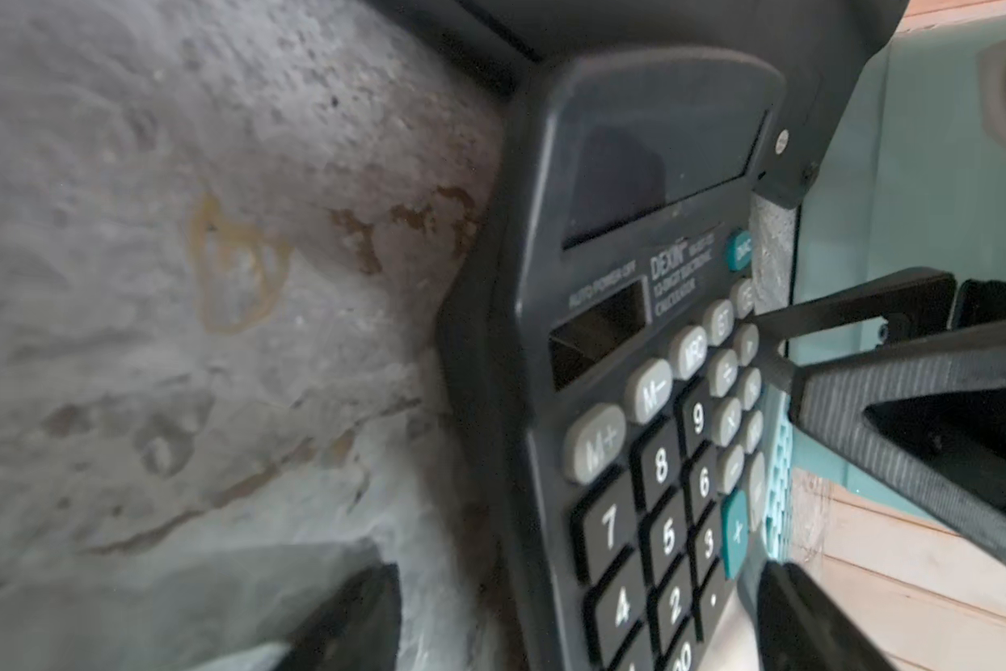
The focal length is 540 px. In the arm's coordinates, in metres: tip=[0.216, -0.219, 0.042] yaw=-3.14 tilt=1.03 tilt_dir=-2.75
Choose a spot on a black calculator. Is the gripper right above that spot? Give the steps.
Black calculator: pixel (654, 277)
Going straight down, the gripper lands at: (579, 585)
Gap right in the picture ≈ 0.021 m
Gap up in the picture ≈ 0.049 m
Picture right, in the arm's axes = (cos(yaw), sin(yaw)) = (cos(-3.14), sin(-3.14)) = (-1.000, -0.002)
Picture up, in the arm's axes = (-sin(yaw), cos(yaw)) = (0.002, -1.000)
Move = gap right · picture right + gap up · picture up = 0.021 · (-1.000, -0.002) + 0.049 · (0.002, -1.000) = (-0.021, -0.049) m
Target = tip + move = (0.216, -0.219) + (-0.021, -0.049) = (0.195, -0.268) m
Length of the move = √((-0.021)² + (-0.049)²) = 0.053 m
Lined up (within 0.02 m)? 0.053 ≥ 0.02, so no
